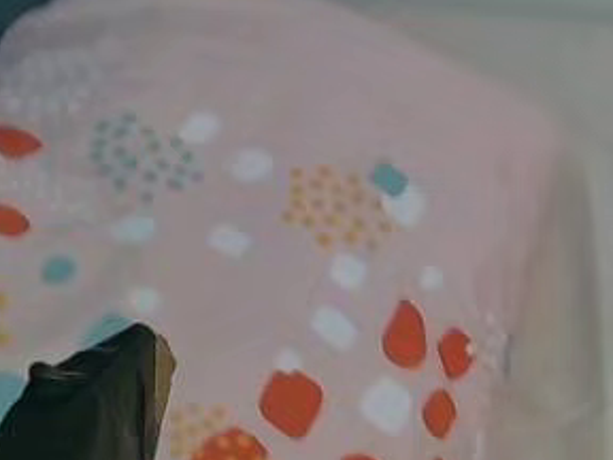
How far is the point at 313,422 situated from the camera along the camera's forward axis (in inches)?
13.96

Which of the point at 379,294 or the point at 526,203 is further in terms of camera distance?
the point at 526,203

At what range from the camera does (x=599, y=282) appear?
0.61 meters

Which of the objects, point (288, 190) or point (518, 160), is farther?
point (518, 160)

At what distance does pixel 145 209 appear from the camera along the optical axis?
405 millimetres

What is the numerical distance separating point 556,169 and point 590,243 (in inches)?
2.42

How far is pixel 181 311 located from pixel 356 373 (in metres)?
0.08

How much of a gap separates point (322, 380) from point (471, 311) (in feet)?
0.36

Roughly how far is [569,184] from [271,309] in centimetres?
39.9

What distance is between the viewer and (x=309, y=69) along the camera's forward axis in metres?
0.52

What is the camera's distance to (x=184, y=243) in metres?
0.40

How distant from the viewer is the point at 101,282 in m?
0.37

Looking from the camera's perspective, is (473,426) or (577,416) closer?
(473,426)

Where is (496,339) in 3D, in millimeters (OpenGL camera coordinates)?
(101, -59, -463)

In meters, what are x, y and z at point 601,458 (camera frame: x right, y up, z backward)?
(0.166, -0.130, -0.486)

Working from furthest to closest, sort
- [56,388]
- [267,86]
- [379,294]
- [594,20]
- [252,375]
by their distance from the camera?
[594,20]
[267,86]
[379,294]
[252,375]
[56,388]

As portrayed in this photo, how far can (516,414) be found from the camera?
517 mm

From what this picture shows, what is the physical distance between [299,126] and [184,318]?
5.95 inches

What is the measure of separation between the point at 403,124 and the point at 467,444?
18.9 centimetres

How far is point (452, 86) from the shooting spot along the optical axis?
57.0cm

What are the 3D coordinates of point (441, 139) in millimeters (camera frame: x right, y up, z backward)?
(79, 53, -513)

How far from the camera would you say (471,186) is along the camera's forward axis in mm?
499

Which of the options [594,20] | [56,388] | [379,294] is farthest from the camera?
[594,20]
